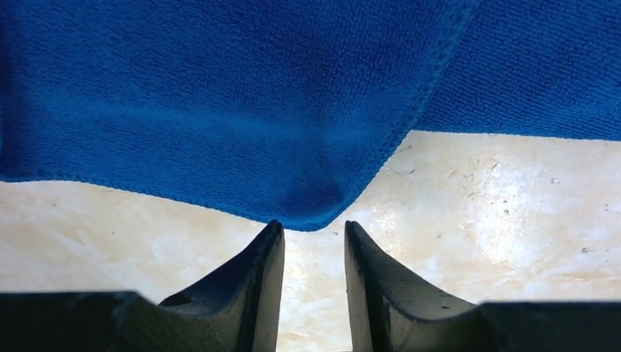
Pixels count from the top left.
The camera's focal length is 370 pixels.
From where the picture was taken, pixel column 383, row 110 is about 120 millimeters away.
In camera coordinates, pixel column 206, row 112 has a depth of 127 millimeters.
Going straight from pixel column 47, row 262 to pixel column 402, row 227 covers 195 millimeters.
